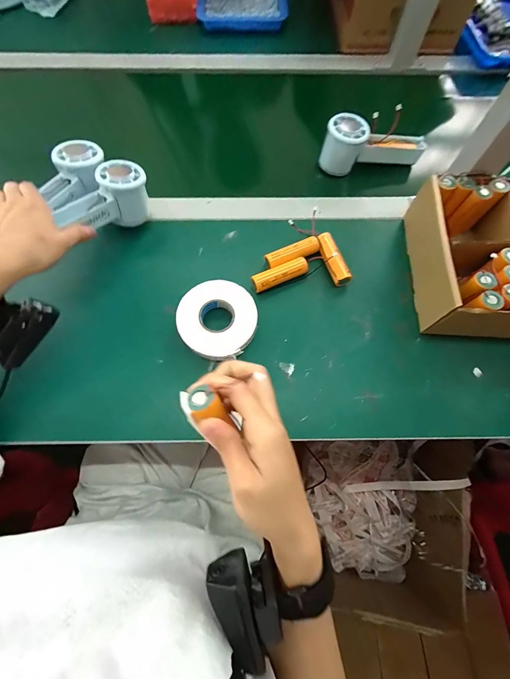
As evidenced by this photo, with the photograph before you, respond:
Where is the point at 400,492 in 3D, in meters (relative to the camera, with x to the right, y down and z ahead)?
(0.374, 0.394, 0.763)

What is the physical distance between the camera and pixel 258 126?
93.6cm

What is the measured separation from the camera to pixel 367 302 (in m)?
0.378

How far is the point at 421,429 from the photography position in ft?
1.070

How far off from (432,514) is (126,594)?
753 millimetres

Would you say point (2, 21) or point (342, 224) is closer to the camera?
point (342, 224)

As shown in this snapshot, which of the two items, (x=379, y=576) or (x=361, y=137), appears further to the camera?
(x=379, y=576)

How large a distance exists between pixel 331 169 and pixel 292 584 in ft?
1.669

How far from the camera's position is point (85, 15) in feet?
2.132

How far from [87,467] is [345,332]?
0.433m

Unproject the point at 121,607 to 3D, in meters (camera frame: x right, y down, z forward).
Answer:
(-0.087, 0.174, 0.193)

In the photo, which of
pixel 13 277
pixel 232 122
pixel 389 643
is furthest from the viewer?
pixel 232 122

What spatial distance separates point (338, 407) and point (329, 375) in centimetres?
3.7

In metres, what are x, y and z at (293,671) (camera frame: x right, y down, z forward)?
(0.028, 0.244, 0.219)

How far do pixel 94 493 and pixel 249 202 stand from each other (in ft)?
1.579

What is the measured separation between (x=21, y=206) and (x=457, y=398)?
0.508 meters

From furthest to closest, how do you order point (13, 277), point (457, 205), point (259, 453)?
1. point (457, 205)
2. point (13, 277)
3. point (259, 453)

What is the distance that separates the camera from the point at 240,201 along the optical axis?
44.2 centimetres

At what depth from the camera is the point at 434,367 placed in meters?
0.352

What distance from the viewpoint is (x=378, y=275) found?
39.1 cm

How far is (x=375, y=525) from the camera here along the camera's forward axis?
29.80 inches

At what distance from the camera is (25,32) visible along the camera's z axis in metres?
0.617

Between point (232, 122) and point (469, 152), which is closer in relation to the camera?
point (469, 152)
